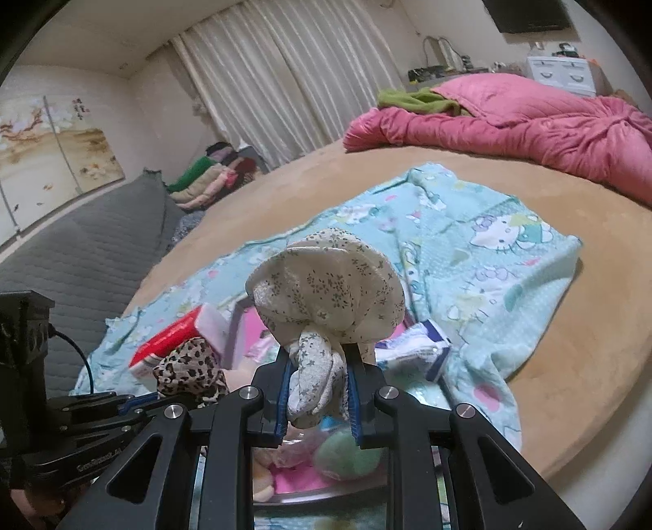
I'm trying to figure out if point <523, 179> or point <352, 285> is closer to the camera. Which?
Point <352, 285>.
Which is the far one, point <241, 319> or point <348, 154>?
Point <348, 154>.
Depth check: which is nearer the camera, point <353, 303> or point <127, 151>?
Point <353, 303>.
